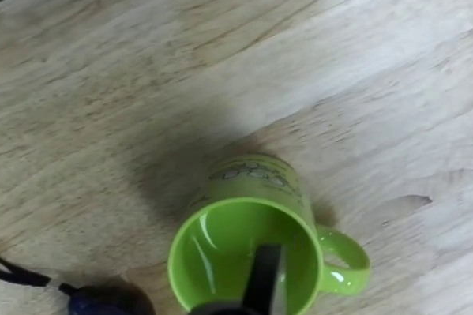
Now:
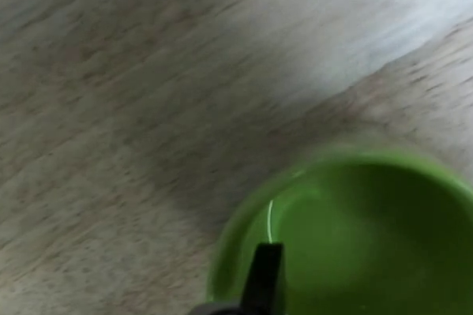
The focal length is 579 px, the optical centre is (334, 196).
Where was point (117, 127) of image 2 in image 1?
[106, 146]
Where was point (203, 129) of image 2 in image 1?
[161, 151]
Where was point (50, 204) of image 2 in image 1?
[60, 190]
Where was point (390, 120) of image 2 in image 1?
[276, 153]
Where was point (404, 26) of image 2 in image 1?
[286, 100]
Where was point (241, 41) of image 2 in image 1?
[187, 101]
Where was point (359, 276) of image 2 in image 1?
[253, 244]
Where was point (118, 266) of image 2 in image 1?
[103, 230]
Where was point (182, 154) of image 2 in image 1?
[147, 165]
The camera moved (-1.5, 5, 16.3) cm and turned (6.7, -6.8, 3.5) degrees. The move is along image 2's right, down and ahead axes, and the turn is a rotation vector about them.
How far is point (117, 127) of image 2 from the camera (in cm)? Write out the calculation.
In image 1: (106, 146)
Lens distortion: small
With the camera's turn undone = (106, 146) rotated by (-6.7, 6.8, -3.5) degrees = (182, 226)
Disparity in y = 226 − 127 = 99 px
Pixels from centre = 226 − 196 = 30 px
Depth = (focal length × move down − pixels from centre × move ahead) / disparity = (579 × 5 − 30 × 16.3) / 99 = (2895 − 489) / 99 = 2406 / 99 = 24.3 cm
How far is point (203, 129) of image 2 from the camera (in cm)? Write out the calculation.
In image 1: (161, 151)
Lens distortion: small
With the camera's turn undone = (161, 151) rotated by (-6.7, 6.8, -3.5) degrees = (234, 227)
Disparity in y = 227 − 129 = 98 px
Pixels from centre = 227 − 196 = 31 px
Depth = (focal length × move down − pixels from centre × move ahead) / disparity = (579 × 5 − 31 × 16.3) / 98 = (2895 − 505.3) / 98 = 2389.7 / 98 = 24.4 cm
